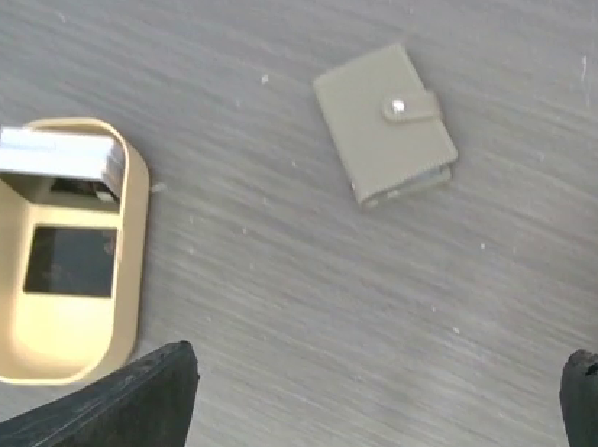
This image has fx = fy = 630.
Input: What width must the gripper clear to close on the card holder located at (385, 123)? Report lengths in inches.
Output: Around 3.2 in, I'd say.
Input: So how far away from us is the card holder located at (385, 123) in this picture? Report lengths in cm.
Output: 45.9 cm, roughly.
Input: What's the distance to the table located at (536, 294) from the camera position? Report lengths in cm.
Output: Roughly 44.0 cm from the viewpoint.
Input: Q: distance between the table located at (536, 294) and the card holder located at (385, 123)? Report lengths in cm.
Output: Roughly 16.5 cm.
